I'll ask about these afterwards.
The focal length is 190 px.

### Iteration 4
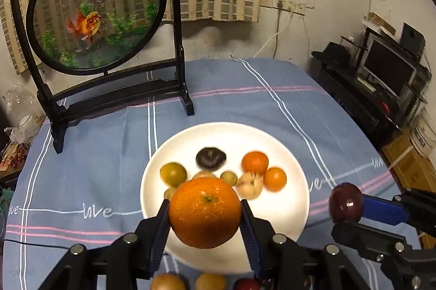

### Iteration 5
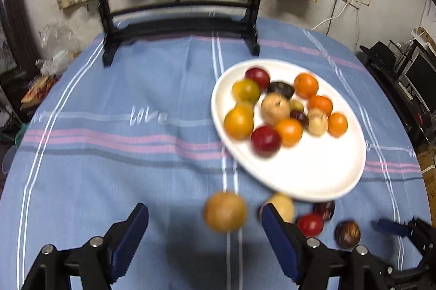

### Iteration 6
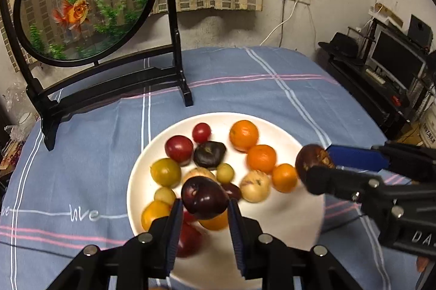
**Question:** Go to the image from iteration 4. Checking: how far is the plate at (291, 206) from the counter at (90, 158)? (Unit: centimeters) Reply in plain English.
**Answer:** 38.2 cm or so.

